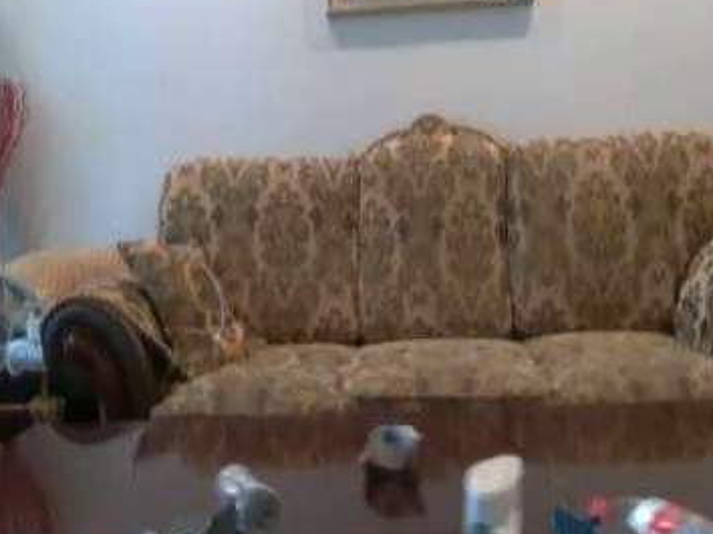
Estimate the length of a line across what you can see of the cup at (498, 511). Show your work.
Actual size ~ 6.8 cm
Opposite edges: (464, 511), (520, 511)
Size in pixels = 520 - 464 = 56 px
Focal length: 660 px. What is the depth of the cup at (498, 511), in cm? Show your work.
Depth = focal length * actual size / size in pixels = 660 * 6.8 / 56 = 80.1 cm
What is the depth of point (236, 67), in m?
2.594
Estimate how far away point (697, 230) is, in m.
2.159
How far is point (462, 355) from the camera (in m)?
1.902
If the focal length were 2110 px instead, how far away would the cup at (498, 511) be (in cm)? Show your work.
Depth = focal length * actual size / size in pixels = 2110 * 6.8 / 56 = 256.2 cm
